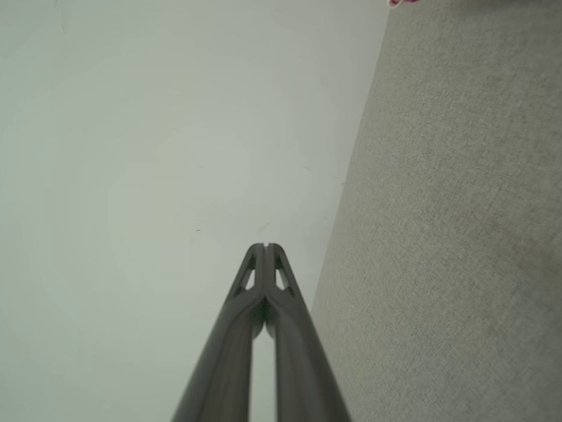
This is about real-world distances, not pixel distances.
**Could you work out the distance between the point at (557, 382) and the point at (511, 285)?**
about 1.6 inches

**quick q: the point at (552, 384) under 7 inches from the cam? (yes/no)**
yes

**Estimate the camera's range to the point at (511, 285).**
about 5.1 inches

